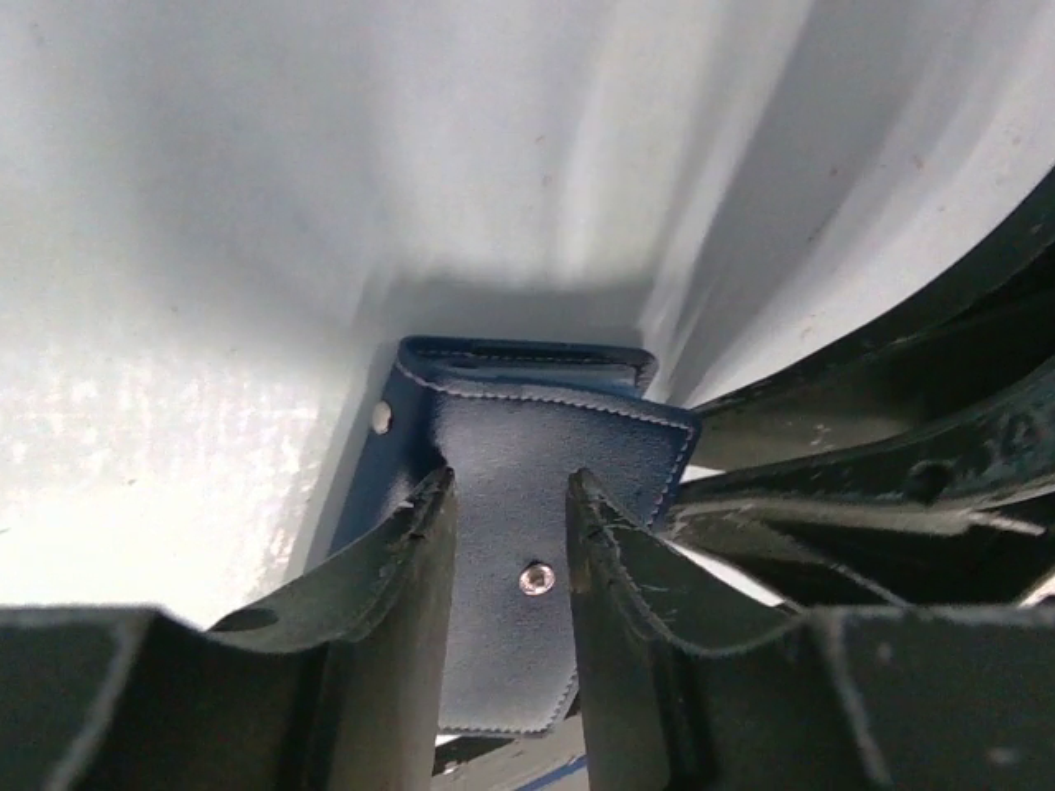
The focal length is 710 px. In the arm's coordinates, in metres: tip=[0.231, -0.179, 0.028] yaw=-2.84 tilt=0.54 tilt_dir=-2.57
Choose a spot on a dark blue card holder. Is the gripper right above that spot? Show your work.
Dark blue card holder: pixel (510, 411)
Going straight down, the gripper lands at: (488, 465)
Error right in the picture ~ 0.007 m
Error up in the picture ~ 0.012 m
Picture right, in the arm's axes = (cos(yaw), sin(yaw)) = (cos(-2.84), sin(-2.84)) = (-0.955, -0.297)
Picture up, in the arm's axes = (-sin(yaw), cos(yaw)) = (0.297, -0.955)
Move = error right * picture right + error up * picture up = 0.007 * (-0.955, -0.297) + 0.012 * (0.297, -0.955) = (-0.003, -0.014) m
New position = tip + move = (0.231, -0.179) + (-0.003, -0.014) = (0.228, -0.193) m
Length of the move = sqrt((-0.003)**2 + (-0.014)**2) = 0.014 m
Lined up (within 0.02 m)? 0.014 < 0.02, so yes
